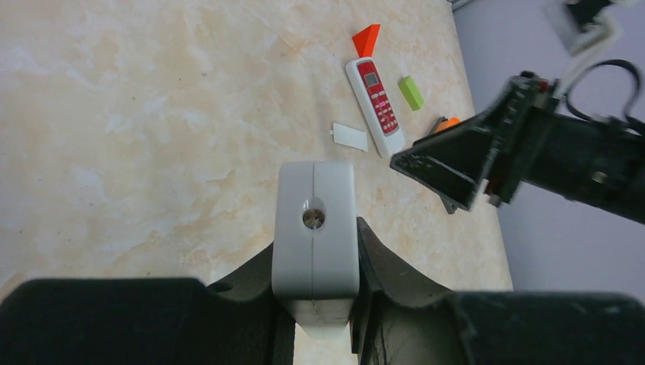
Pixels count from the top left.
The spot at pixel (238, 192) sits 0.281 m from the camera.
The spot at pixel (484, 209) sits 0.678 m from the camera.
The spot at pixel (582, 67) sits 0.215 m from the camera.
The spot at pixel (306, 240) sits 0.080 m from the camera.
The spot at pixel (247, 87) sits 0.308 m from the camera.
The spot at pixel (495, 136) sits 0.235 m from the camera.
